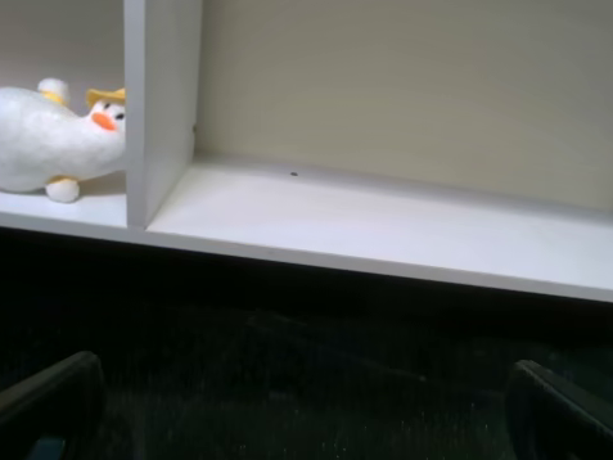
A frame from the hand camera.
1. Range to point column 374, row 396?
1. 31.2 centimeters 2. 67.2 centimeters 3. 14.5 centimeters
1
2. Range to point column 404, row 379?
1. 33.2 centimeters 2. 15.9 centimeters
1
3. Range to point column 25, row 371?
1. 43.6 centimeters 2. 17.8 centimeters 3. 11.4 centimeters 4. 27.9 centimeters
4
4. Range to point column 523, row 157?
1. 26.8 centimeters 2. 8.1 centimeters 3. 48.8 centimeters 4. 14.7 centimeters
3
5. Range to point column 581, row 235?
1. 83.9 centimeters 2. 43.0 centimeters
2
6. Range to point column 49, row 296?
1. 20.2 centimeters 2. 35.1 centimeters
2
